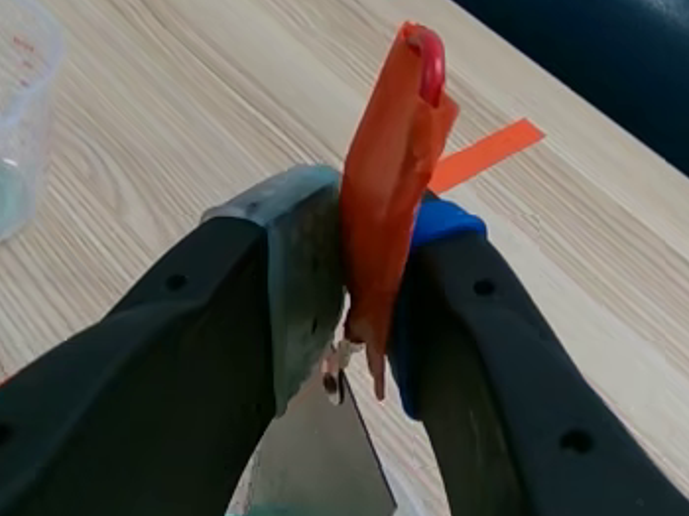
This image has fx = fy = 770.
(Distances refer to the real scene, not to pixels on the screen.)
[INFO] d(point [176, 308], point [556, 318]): 0.329m
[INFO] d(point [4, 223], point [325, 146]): 0.174m
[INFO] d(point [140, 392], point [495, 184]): 0.388m
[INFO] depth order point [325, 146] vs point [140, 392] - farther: Point [325, 146]
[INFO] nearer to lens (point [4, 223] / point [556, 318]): Point [4, 223]
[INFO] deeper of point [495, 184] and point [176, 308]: Point [495, 184]
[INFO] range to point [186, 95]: 0.435m
